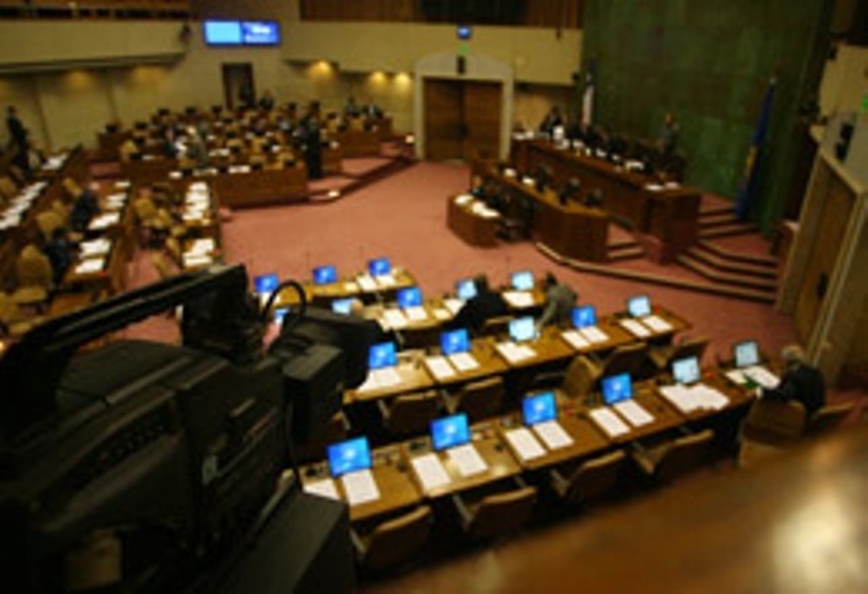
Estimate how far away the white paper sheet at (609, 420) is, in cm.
579.7
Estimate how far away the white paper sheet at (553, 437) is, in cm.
560.5
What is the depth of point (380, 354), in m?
6.65
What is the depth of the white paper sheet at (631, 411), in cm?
596.3
